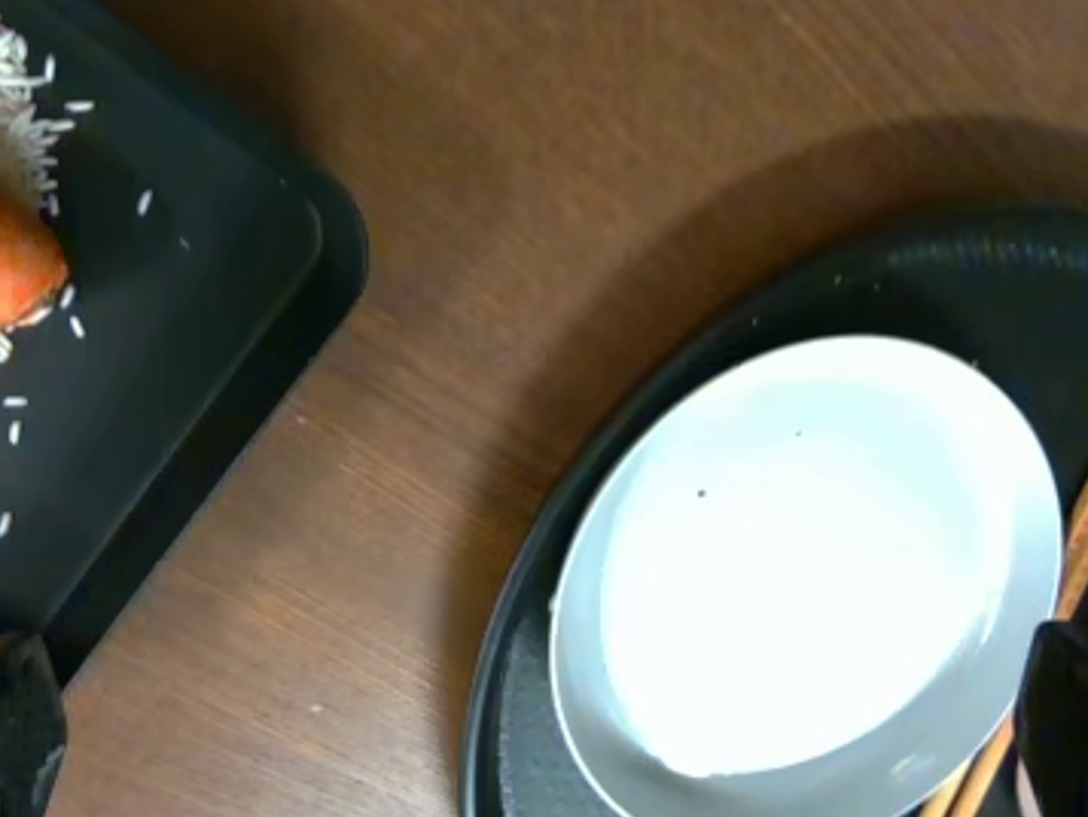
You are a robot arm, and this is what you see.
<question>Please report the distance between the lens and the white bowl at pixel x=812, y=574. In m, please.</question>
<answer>0.344 metres</answer>
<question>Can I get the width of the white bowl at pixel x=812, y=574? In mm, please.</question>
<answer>189 millimetres</answer>
